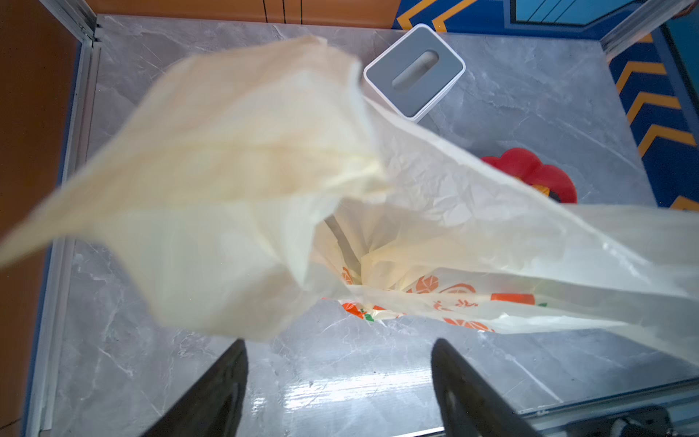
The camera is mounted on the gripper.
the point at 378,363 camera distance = 39.1 cm
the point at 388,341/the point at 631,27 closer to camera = The point at 388,341
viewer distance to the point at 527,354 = 42.6 cm
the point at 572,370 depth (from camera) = 43.1 cm
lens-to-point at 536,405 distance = 41.0 cm
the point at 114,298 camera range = 36.4 cm
